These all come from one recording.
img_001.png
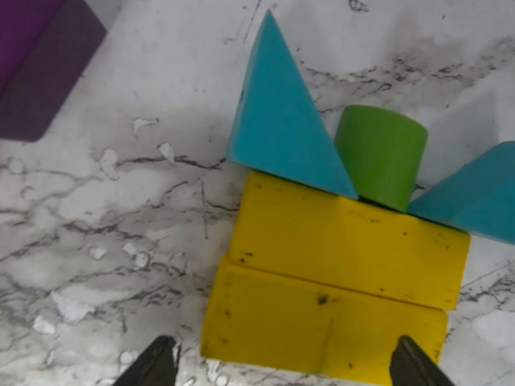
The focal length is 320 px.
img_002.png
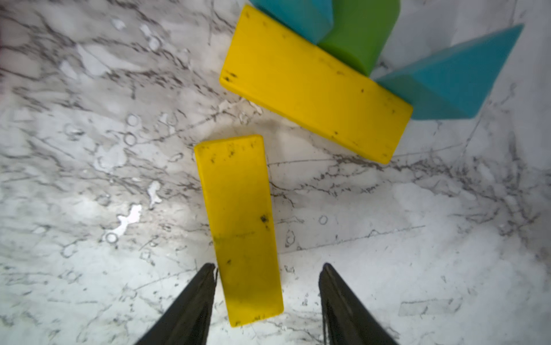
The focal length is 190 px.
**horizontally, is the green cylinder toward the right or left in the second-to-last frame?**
Right.

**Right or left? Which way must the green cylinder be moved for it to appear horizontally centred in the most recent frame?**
Left.

